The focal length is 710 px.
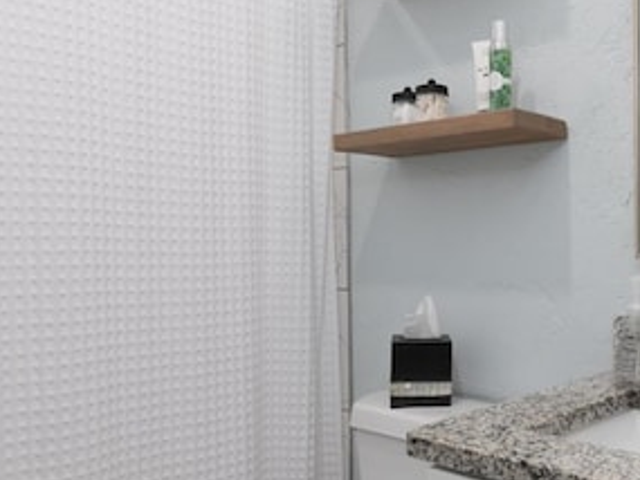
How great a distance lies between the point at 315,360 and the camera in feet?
5.75

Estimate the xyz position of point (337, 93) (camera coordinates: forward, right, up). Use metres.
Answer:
(1.87, 0.05, 0.38)

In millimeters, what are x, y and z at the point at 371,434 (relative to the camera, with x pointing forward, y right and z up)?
(1489, 114, -412)

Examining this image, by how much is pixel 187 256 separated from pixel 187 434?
37 centimetres

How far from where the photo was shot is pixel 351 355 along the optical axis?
6.07 ft

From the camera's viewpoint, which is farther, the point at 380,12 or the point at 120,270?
the point at 380,12

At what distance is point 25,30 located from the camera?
1.31 m

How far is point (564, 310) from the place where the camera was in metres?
1.38

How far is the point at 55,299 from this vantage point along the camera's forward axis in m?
1.33

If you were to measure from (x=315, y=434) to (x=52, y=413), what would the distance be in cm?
65

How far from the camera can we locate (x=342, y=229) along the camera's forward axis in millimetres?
1857

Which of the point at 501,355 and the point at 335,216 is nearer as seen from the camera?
the point at 501,355

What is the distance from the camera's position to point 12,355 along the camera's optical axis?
4.20 ft

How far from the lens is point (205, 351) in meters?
1.52

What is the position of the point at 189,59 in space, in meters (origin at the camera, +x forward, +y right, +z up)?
(1.52, -0.26, 0.37)

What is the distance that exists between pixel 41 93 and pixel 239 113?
0.41 m

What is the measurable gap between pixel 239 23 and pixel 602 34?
77 centimetres

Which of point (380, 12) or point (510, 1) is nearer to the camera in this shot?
point (510, 1)

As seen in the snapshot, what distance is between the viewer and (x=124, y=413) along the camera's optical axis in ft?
4.63

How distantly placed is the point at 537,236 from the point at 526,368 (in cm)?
28

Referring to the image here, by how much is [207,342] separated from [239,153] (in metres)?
0.41
